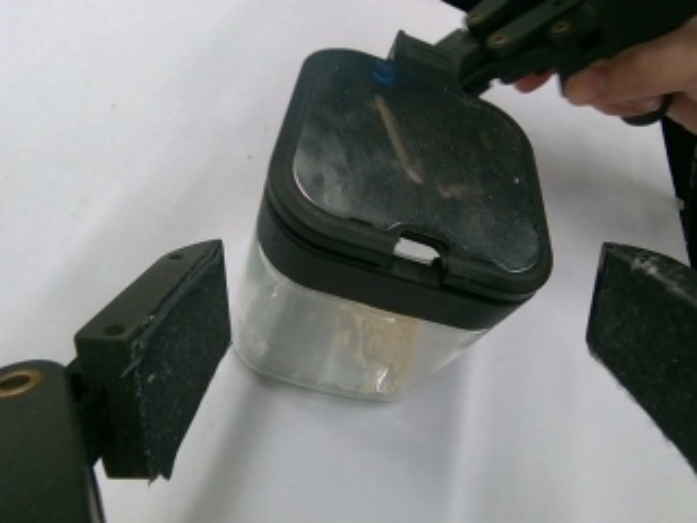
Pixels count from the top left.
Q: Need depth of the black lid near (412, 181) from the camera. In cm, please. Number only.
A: 12.5
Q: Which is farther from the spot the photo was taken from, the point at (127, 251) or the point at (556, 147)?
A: point at (556, 147)
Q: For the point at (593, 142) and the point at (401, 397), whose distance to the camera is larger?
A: point at (593, 142)
